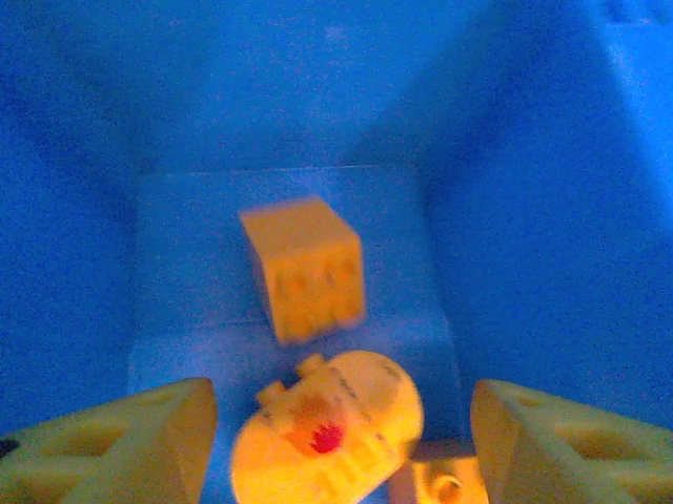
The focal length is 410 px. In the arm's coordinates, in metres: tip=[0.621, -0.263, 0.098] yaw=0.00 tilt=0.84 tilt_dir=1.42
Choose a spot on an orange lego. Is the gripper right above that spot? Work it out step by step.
Orange lego: pixel (326, 440)
Spot straight below the gripper: (323, 401)
Error right in the picture: about 0.001 m
Error up in the picture: about -0.011 m
Picture right, in the arm's axes = (cos(yaw), sin(yaw)) = (cos(0.00), sin(0.00)) = (1.000, 0.000)
Picture up, in the arm's axes = (-sin(yaw), cos(yaw)) = (0.000, 1.000)
Move = error right * picture right + error up * picture up = 0.001 * (1.000, 0.000) + (-0.011) * (0.000, 1.000) = (0.001, -0.011) m
Target = tip + move = (0.621, -0.263) + (0.001, -0.011) = (0.622, -0.274) m
Length of the move = sqrt(0.001^2 + (-0.011)^2) = 0.011 m
Lined up (within 0.02 m)? 0.011 < 0.02, so yes
